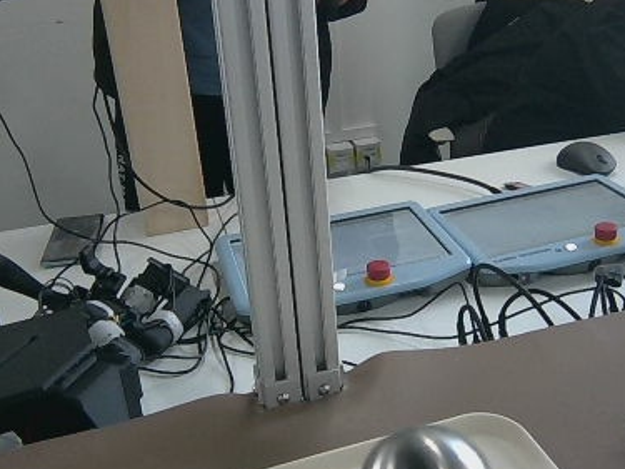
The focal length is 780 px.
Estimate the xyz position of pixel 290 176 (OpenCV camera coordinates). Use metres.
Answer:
(-0.015, -0.040, 0.539)

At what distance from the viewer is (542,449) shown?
20.35 inches

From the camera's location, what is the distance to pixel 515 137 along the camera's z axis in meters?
1.741

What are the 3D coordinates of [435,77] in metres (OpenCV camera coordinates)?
(0.327, -0.415, 2.048)

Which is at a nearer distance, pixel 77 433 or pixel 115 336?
pixel 77 433

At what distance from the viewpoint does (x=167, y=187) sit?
3.817 feet

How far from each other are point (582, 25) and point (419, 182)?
607 mm

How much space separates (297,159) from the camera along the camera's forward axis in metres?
0.535

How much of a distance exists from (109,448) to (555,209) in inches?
28.84

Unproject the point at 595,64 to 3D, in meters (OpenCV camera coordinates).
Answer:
(0.567, -0.341, 1.525)

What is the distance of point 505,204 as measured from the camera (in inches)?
43.95

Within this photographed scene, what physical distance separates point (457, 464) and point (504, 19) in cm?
210.0

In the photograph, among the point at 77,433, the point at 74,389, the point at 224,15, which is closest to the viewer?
the point at 224,15

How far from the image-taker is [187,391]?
81.6 cm

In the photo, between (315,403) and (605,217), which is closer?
(315,403)

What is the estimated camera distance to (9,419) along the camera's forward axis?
2.067ft

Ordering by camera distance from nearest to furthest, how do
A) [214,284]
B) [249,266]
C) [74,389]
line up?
[249,266] < [74,389] < [214,284]

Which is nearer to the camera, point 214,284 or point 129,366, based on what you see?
point 129,366

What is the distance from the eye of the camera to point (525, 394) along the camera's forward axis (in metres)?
0.592

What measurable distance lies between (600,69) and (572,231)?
0.631 metres

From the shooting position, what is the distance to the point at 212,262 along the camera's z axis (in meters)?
1.069

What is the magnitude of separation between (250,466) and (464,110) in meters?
1.551

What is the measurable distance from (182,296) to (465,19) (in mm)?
1439
